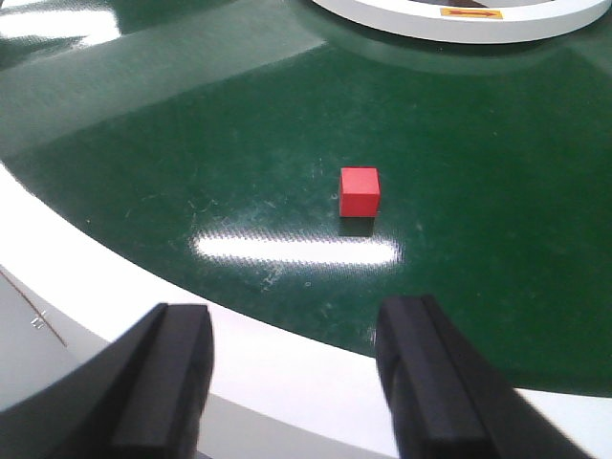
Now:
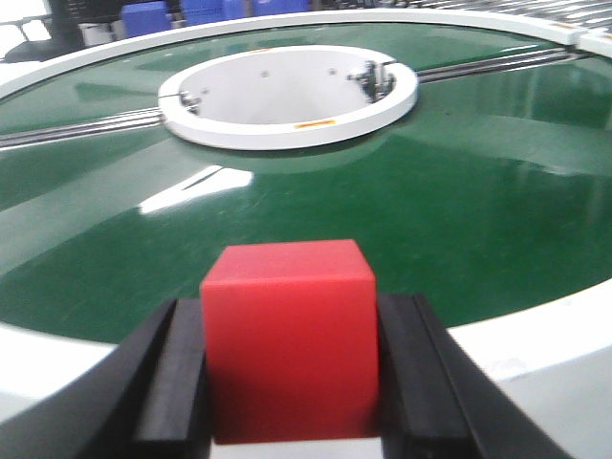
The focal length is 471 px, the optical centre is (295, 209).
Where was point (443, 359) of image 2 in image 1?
on the gripper
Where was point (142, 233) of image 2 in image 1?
[230, 119]
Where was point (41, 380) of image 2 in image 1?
[93, 301]
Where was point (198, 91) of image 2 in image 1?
out of view
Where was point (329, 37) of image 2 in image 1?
out of view
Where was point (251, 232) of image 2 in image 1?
[356, 154]
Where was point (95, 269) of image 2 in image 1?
[172, 154]
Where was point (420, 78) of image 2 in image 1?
out of view
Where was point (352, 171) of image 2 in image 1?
[502, 94]
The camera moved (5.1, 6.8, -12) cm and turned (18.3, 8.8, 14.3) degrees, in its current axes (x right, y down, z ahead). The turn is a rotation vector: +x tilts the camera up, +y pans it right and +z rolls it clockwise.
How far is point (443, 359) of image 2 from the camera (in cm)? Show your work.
Same point in image 1: it moves with the camera, so can't triangulate
Estimated depth: about 9.3 cm
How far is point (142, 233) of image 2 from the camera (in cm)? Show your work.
Same point in image 1: (230, 119)
Lens distortion: small
Corrected for the turn = (230, 119) rotated by (-18.3, -8.8, -14.3) degrees = (153, 298)
Parallax in y = 298 - 233 = 65 px
Pixels from centre = 298 - 209 = 89 px
Depth = (focal length * move down - pixels from centre * move ahead) / parallax = (471 * 6.8 - 89 * (-12)) / 65 = (3202.8 - (-1068)) / 65 = 4270.8 / 65 = 65.7 cm
